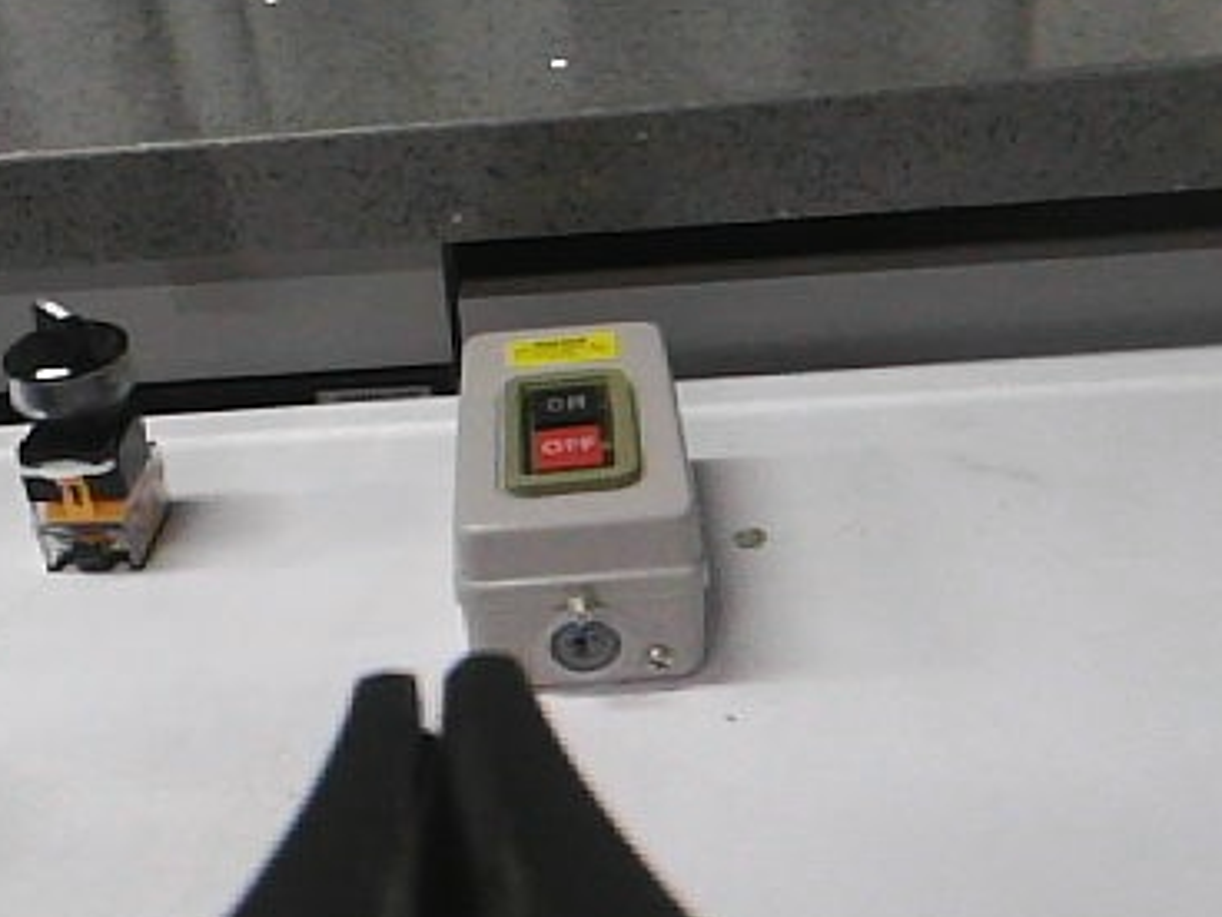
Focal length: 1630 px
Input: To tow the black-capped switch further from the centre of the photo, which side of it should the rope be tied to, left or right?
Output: left
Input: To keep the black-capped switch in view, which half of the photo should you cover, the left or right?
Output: right
